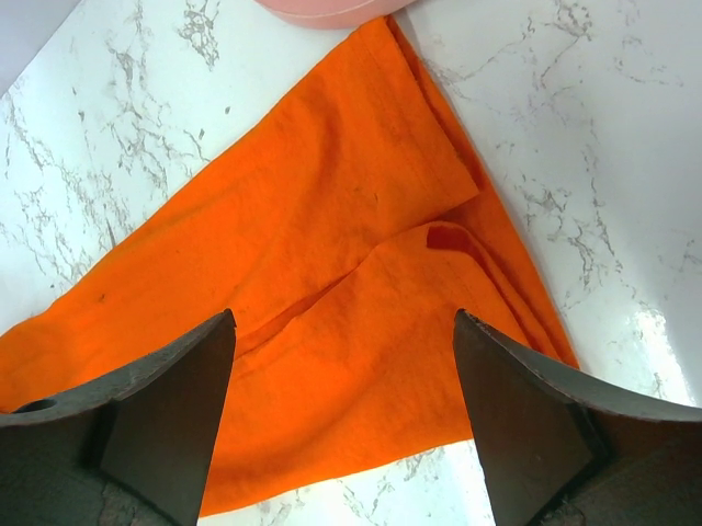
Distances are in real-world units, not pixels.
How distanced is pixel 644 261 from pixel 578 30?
0.102m

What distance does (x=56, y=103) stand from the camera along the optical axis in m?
0.382

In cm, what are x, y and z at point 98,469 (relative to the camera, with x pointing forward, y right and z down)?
(6.8, -4.0, 3.3)

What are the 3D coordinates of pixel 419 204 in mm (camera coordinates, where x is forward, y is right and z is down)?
(207, 34, -29)

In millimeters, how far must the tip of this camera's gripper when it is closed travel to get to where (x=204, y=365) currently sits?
50

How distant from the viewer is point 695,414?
0.064 m

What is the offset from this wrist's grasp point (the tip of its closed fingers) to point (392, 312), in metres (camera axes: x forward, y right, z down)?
(0.075, 0.024, 0.005)

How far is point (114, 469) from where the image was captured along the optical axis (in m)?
0.073

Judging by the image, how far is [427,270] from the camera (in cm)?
21.0

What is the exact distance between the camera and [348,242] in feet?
0.773

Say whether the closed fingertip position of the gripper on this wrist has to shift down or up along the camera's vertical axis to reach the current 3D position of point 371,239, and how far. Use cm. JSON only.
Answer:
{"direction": "up", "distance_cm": 3.4}

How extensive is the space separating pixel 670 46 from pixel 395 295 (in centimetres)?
15.4

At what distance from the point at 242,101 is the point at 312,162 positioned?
0.244ft

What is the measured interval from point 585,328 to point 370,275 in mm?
103

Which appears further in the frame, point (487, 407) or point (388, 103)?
point (388, 103)

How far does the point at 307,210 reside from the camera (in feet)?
0.809

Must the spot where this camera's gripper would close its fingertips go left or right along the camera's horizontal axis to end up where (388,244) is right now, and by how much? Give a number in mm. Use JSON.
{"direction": "right", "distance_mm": 22}

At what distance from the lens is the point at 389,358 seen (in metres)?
0.226

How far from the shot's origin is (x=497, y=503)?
109 millimetres

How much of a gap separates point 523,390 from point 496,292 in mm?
110

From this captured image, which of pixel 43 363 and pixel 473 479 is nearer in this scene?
pixel 473 479

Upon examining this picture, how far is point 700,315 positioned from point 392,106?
0.158 m

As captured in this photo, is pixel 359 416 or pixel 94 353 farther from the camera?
pixel 94 353

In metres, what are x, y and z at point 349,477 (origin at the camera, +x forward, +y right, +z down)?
(0.244, 0.000, 0.122)

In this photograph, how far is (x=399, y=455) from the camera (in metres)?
0.224

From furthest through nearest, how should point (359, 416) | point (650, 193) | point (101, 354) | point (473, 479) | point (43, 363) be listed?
point (43, 363), point (101, 354), point (359, 416), point (473, 479), point (650, 193)

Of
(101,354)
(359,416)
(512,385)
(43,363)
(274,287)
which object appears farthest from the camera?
(43,363)
